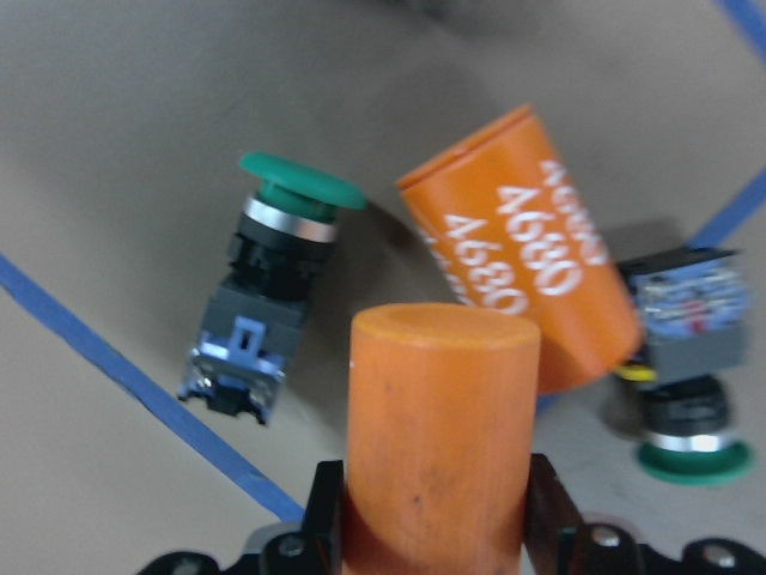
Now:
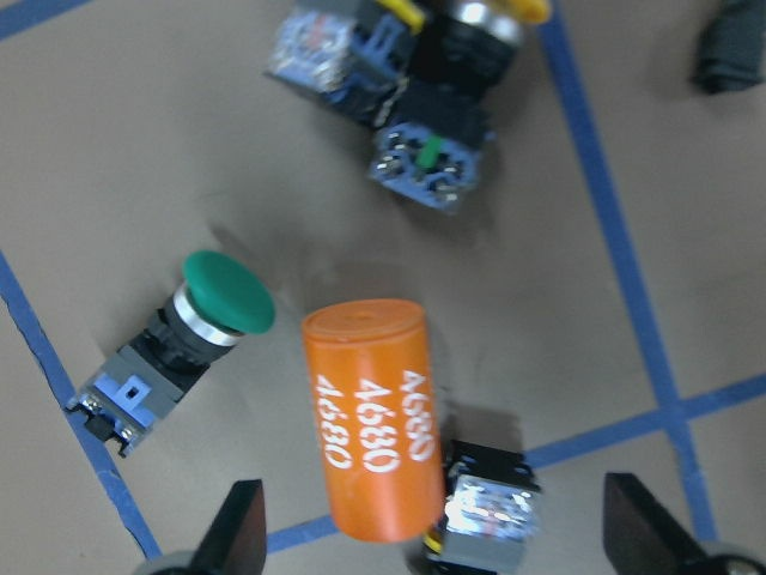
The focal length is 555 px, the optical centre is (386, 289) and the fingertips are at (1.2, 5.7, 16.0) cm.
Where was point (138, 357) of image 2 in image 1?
[236, 295]
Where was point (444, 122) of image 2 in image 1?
out of view
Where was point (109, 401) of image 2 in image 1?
[224, 364]
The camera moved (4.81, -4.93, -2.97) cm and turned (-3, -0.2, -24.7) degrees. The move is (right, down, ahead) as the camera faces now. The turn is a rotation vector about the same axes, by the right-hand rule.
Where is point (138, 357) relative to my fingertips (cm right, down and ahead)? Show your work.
Same point in image 1: (236, 295)
Lens distortion: small
Corrected for the turn = (236, 295) rotated by (3, 0.2, 24.7) degrees = (255, 204)
Parallax in y = 204 - 357 = -153 px
Pixels from centre = 204 - 289 = -85 px
Depth = (focal length · move down - pixels from centre · move ahead) / parallax = (555 · (-4.93) - (-85) · (-2.97)) / (-153) = (-2736.15 - 252.45) / (-153) = -2988.6 / (-153) = 19.5 cm
Right of the camera = (x - centre x) · depth / focal length = (138 - 386) · 19.5 / 555 = -8.7 cm
Down from the camera = (y - centre y) · depth / focal length = (357 - 289) · 19.5 / 555 = 2.4 cm
Offset = (right, down, depth) - fingertips = (-8.7, 2.4, 19.5) - (1.2, 5.7, 16.0) = (-9.9, -3.3, 3.5) cm
Would the fingertips close on that exact spot? no
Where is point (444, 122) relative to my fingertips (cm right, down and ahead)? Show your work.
Same point in image 1: out of view, so can't triangulate
Depth by eye ≈ 18.3 cm
Right of the camera = (x - centre x) · depth / focal length = (444 - 386) · 18.3 / 555 = 1.9 cm
Down from the camera = (y - centre y) · depth / focal length = (122 - 289) · 18.3 / 555 = -5.5 cm
Offset = (right, down, depth) - fingertips = (1.9, -5.5, 18.3) - (1.2, 5.7, 16.0) = (0.7, -11.2, 2.3) cm
Would the fingertips close on that exact spot? no
